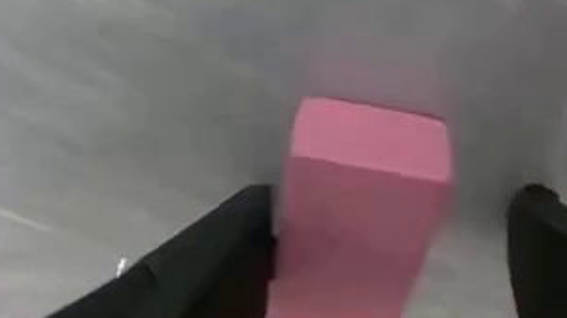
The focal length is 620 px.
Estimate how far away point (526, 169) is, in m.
0.105
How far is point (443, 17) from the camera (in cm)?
8.8
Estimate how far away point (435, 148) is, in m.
0.089
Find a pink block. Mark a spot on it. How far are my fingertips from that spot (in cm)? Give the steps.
Where the fingertips would meet: pixel (397, 208), depth: about 10.9 cm
Pink block: pixel (367, 167), depth: about 8.1 cm
Ahead = object depth - fingertip depth = 8.1 - 10.9 = -2.8 cm
Right of the fingertips: about -0.7 cm
Down from the fingertips: about -1.0 cm
Straight-line distance = sqrt(ahead^2 + right^2 + down^2) = sqrt((-2.8)^2 + (-0.7)^2 + (-1.0)^2) = 3.1 cm
